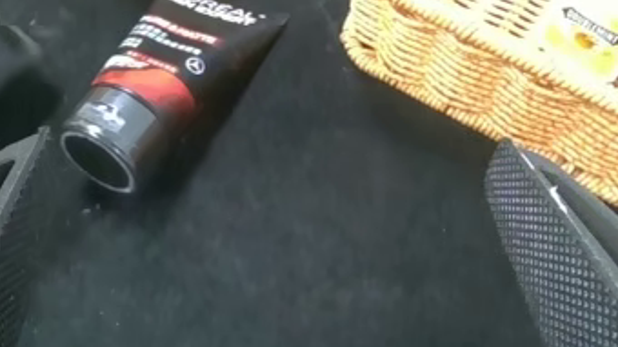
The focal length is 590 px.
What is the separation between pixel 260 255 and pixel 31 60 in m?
0.164

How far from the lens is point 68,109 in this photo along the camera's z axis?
308 mm

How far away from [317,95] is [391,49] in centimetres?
4.4

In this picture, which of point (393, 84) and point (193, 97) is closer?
point (193, 97)

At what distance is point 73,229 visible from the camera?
28.2 centimetres

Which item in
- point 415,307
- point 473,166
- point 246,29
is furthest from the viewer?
point 246,29

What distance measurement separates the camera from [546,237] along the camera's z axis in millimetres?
104

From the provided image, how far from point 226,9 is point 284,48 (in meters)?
0.040

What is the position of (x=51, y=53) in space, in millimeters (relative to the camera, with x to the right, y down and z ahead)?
(-147, -69, 322)

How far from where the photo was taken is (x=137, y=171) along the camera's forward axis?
260 millimetres

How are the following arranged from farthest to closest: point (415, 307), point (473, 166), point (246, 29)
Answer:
point (246, 29)
point (473, 166)
point (415, 307)

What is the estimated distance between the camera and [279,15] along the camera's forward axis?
326mm

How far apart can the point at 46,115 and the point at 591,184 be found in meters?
0.271

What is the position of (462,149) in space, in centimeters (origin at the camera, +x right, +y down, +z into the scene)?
(7.2, -1.1, 29.3)

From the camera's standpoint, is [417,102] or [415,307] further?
[417,102]

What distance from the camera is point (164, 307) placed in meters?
0.267

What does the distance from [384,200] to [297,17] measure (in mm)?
114

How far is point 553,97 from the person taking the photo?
0.806ft

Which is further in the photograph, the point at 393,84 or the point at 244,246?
the point at 393,84

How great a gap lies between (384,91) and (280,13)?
73 mm

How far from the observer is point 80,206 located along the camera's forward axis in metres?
0.287

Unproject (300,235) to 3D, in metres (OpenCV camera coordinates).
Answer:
(-0.005, 0.029, 0.279)

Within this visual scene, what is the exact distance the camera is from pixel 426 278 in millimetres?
271
